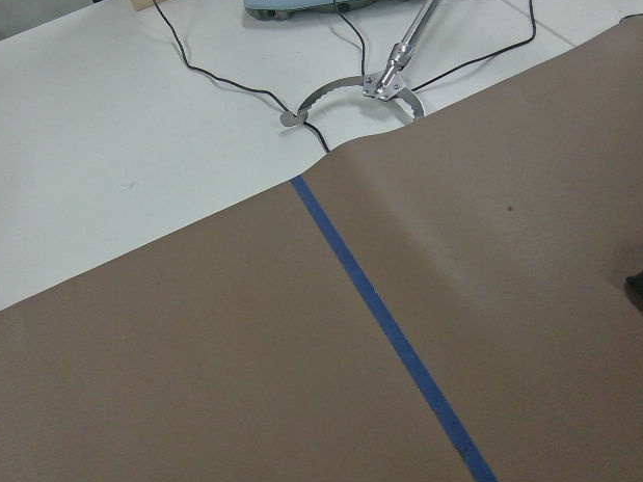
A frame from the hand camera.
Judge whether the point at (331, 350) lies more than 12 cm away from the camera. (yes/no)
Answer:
yes
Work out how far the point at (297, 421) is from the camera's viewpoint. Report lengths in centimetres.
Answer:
Its depth is about 28.4 cm.
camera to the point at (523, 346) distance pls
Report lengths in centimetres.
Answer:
Roughly 28.8 cm from the viewpoint.
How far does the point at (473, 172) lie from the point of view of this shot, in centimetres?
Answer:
That's 37.1 cm.
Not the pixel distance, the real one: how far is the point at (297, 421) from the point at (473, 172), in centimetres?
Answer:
Just about 22.3 cm.
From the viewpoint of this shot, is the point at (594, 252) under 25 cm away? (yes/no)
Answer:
no
